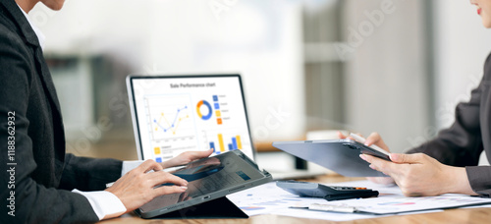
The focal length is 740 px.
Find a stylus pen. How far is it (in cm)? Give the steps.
Pixel: (372, 145)
Endpoints: (350, 134), (390, 155)
Size in pixels = sqrt((390 - 350)^2 + (155 - 134)^2) = 45 px
Real size: about 8.9 cm
Depth = focal length * real size / size in pixels = 740 * 8.9 / 45 = 146.4 cm
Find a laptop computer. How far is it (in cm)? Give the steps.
Pixel: (189, 115)
Endpoints: (131, 110), (246, 119)
Size in pixels = sqrt((246 - 131)^2 + (119 - 110)^2) = 115 px
Real size: about 27.0 cm
Depth = focal length * real size / size in pixels = 740 * 27.0 / 115 = 173.7 cm
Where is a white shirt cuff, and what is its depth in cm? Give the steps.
Pixel: (103, 202)
Endpoints: (72, 191), (125, 210)
Size in pixels = sqrt((125 - 72)^2 + (210 - 191)^2) = 56 px
Real size: about 9.0 cm
Depth = focal length * real size / size in pixels = 740 * 9.0 / 56 = 118.9 cm
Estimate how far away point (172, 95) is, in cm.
171.8
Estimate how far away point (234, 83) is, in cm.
181.0
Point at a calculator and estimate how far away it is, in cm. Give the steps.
Pixel: (325, 191)
Endpoints: (276, 185), (377, 195)
Size in pixels = sqrt((377 - 276)^2 + (195 - 185)^2) = 101 px
Real size: about 18.1 cm
Depth = focal length * real size / size in pixels = 740 * 18.1 / 101 = 132.6 cm
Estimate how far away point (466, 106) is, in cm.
175.3
